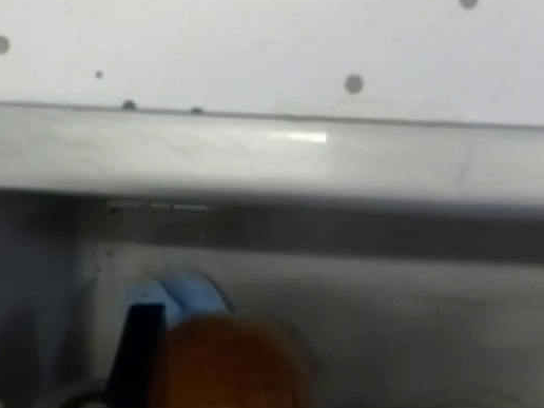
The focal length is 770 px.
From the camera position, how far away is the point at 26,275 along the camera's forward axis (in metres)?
0.181

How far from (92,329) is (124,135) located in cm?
9.5

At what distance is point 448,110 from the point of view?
0.130 metres

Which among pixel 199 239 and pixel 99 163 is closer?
pixel 99 163

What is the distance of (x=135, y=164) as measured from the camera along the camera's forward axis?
134 mm

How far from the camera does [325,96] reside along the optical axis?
0.432 feet

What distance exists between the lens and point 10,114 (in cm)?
13.5

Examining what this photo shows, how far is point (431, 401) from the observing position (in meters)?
0.211

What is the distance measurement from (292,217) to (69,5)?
0.309 ft

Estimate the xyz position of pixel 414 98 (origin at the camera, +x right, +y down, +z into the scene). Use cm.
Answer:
(2.4, -1.7, 13.0)

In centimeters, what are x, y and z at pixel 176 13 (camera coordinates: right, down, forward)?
(-1.6, -3.2, 13.3)

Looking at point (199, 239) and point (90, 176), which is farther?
point (199, 239)

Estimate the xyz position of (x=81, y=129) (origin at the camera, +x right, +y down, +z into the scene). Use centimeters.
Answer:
(-3.3, -1.3, 13.4)

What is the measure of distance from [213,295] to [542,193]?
102mm

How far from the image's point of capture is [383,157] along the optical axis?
5.16 inches

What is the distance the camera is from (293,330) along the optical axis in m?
0.210

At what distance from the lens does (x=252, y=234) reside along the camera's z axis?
211 mm

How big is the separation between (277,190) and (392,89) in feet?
0.084

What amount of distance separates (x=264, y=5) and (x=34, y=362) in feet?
0.357
